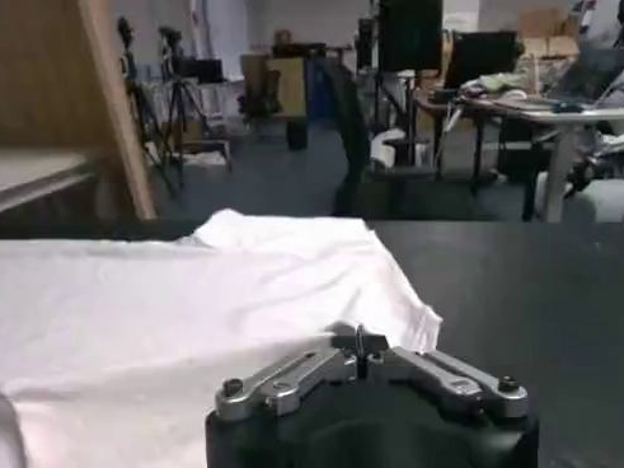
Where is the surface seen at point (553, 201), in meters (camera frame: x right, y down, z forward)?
(0.901, -0.121, 1.487)

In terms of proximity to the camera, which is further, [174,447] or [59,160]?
[59,160]

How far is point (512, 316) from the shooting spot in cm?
30.1

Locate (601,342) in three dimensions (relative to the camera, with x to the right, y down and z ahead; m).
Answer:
(0.195, 0.073, 0.264)

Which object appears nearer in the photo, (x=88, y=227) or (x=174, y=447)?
(x=174, y=447)

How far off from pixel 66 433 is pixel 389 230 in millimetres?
355

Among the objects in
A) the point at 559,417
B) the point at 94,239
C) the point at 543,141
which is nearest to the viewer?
the point at 559,417

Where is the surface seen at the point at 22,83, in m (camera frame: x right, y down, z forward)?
(-0.889, -0.462, 1.324)

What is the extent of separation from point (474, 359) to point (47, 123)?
1490 millimetres

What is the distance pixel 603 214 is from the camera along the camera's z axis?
2.240 meters

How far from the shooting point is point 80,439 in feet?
0.717

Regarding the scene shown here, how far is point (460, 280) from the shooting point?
1.171 ft

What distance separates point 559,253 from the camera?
1.285ft

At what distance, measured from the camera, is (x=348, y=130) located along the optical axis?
1617 millimetres

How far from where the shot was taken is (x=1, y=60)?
4.305ft

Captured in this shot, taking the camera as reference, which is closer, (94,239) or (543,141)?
(94,239)

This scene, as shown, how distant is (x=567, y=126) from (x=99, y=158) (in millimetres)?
1410

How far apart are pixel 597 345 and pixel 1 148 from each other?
5.289 ft

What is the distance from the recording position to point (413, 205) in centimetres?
158.0

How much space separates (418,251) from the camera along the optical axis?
420 millimetres

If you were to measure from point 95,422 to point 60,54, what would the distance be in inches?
53.89

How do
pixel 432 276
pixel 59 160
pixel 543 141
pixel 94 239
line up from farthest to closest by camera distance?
pixel 543 141, pixel 59 160, pixel 94 239, pixel 432 276

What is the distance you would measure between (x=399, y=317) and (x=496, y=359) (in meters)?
0.069
